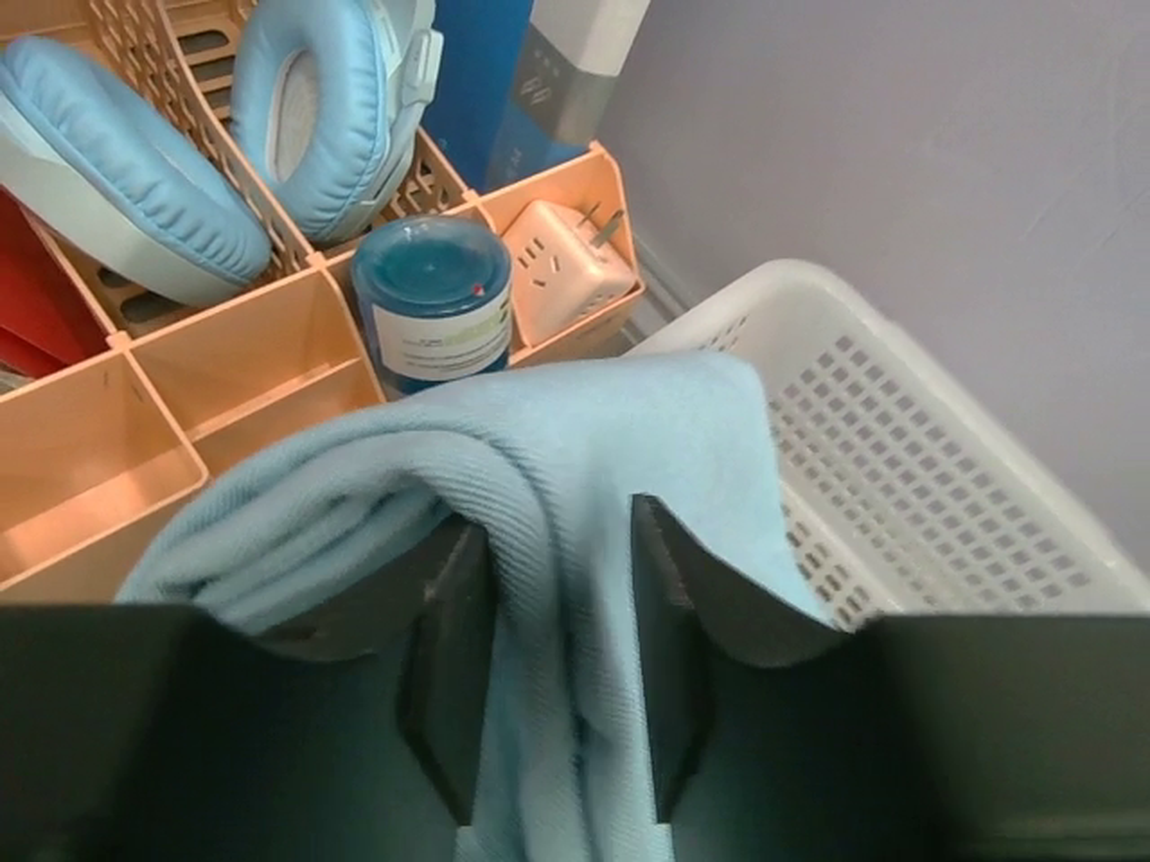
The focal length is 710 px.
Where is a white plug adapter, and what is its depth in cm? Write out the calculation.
Location: (565, 252)
Edges: (519, 213), (587, 321)
Size in pixels = √((587 − 519)² + (321 − 213)²) = 128 px
Real size ≈ 6.4 cm
Distance = focal length × real size ÷ size in pixels = 710 × 6.4 ÷ 128 = 35.5 cm
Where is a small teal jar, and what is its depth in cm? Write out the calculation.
Location: (432, 297)
Edges: (362, 317), (510, 280)
Size in pixels = √((510 − 362)² + (317 − 280)²) = 153 px
Real size ≈ 6.2 cm
Distance = focal length × real size ÷ size in pixels = 710 × 6.2 ÷ 153 = 28.8 cm
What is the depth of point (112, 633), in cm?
3.4
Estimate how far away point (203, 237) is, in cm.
27.4
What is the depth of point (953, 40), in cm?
30.5
